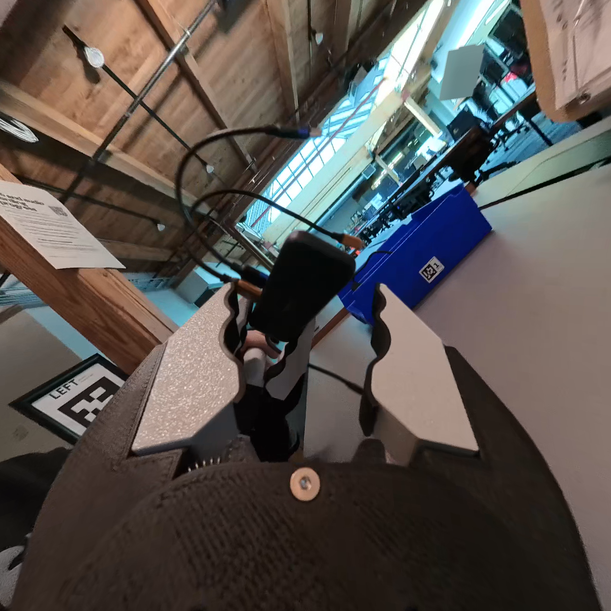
| estimated depth of the point at (412, 21) | 4.67 m |
| the point at (443, 440) observed depth | 0.06 m |
| est. distance the point at (102, 174) to the point at (156, 134) | 0.79 m |
